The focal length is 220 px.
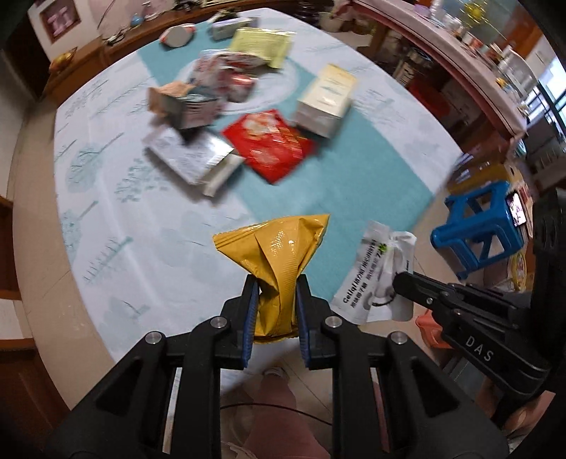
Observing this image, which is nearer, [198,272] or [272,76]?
[198,272]

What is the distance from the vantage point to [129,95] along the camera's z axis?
0.929ft

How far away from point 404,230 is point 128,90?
53.1cm

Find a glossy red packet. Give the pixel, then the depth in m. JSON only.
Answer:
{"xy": [269, 143], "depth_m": 0.249}

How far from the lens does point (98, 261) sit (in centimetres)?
20.5

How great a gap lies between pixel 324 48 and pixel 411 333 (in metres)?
1.182

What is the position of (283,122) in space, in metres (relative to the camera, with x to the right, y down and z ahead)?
(0.008, -0.132, 0.261)

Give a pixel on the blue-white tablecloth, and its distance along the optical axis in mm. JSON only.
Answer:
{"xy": [354, 184], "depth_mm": 254}

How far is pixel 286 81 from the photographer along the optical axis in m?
0.310

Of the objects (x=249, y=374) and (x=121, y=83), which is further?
(x=121, y=83)

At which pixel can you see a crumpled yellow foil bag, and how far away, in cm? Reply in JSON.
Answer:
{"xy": [279, 261], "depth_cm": 10.3}

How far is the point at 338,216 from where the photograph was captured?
0.790 ft

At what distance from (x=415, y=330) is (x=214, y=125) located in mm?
1165

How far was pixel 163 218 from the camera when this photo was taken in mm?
229

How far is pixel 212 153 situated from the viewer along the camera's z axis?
9.08 inches

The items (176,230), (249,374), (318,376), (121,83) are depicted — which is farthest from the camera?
(318,376)

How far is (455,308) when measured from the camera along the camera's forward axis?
8.9cm

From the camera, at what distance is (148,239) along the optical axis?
0.220 metres

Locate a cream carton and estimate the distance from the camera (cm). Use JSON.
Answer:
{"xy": [327, 99], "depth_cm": 24.5}

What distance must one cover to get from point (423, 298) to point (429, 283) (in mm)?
12

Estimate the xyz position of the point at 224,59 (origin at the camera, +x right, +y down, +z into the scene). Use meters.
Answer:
(-0.079, -0.242, 0.244)
